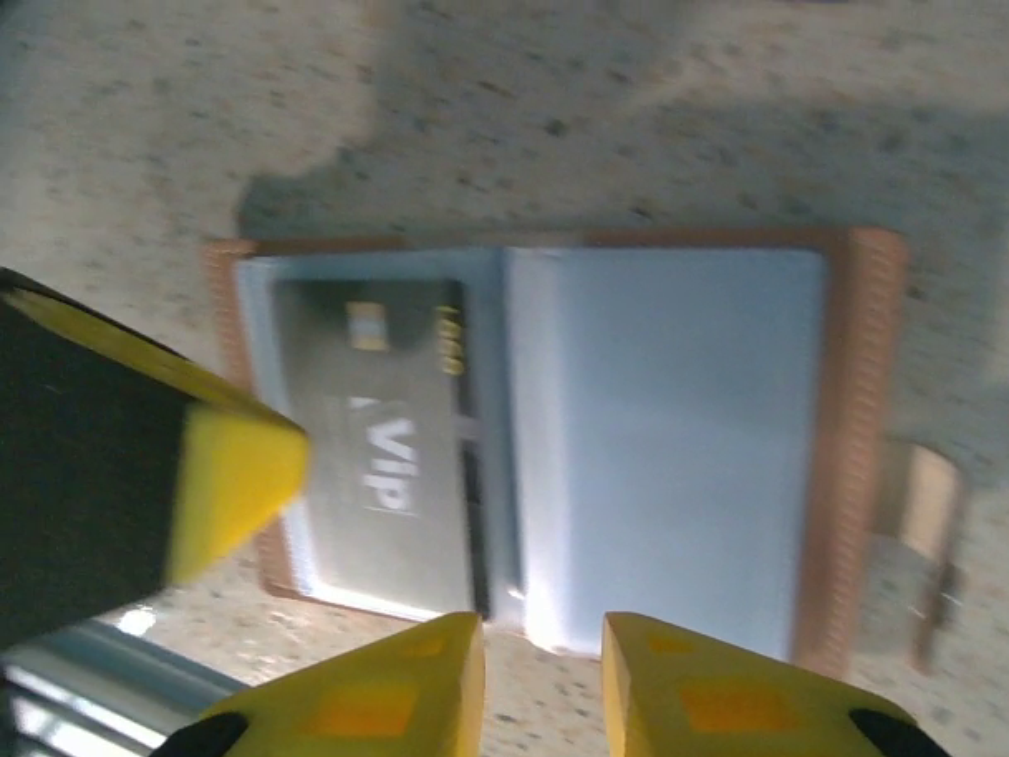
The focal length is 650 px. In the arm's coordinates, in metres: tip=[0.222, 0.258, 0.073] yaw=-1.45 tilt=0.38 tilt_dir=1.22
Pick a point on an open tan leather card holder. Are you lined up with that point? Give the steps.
Open tan leather card holder: at (854, 448)
Going straight down, the gripper lands at: (622, 499)
Offset right in the picture: about 0.044 m
Offset up in the picture: about 0.014 m
Picture right, in the arm's axes = (cos(yaw), sin(yaw)) = (cos(-1.45), sin(-1.45)) = (0.121, -0.993)
Picture up, in the arm's axes = (-sin(yaw), cos(yaw)) = (0.993, 0.121)
Move = offset right * picture right + offset up * picture up = 0.044 * (0.121, -0.993) + 0.014 * (0.993, 0.121) = (0.019, -0.042) m
New position = tip + move = (0.222, 0.258) + (0.019, -0.042) = (0.241, 0.216) m
Distance to move = sqrt(0.019^2 + (-0.042)^2) = 0.046 m
Lined up (within 0.02 m)? 0.046 >= 0.02, so no
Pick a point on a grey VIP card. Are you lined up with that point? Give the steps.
Grey VIP card: at (390, 448)
Going straight down, the gripper lands at: (622, 499)
Offset right in the picture: about -0.057 m
Offset up in the picture: about 0.006 m
Picture right, in the arm's axes = (cos(yaw), sin(yaw)) = (cos(-1.45), sin(-1.45)) = (0.121, -0.993)
Picture up, in the arm's axes = (-sin(yaw), cos(yaw)) = (0.993, 0.121)
Move = offset right * picture right + offset up * picture up = -0.057 * (0.121, -0.993) + 0.006 * (0.993, 0.121) = (-0.001, 0.057) m
New position = tip + move = (0.222, 0.258) + (-0.001, 0.057) = (0.221, 0.315) m
Distance to move = sqrt((-0.001)^2 + 0.057^2) = 0.057 m
Lined up (within 0.02 m)? 0.057 >= 0.02, so no
